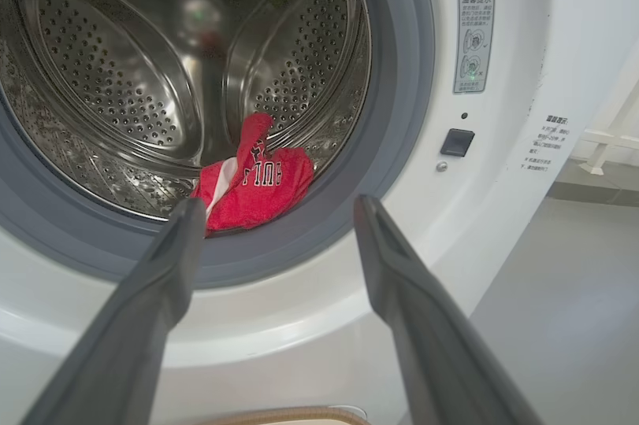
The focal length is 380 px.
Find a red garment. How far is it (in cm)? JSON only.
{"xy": [262, 186], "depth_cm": 36.4}
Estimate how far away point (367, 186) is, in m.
0.31
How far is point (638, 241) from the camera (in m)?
1.22
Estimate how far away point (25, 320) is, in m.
0.31
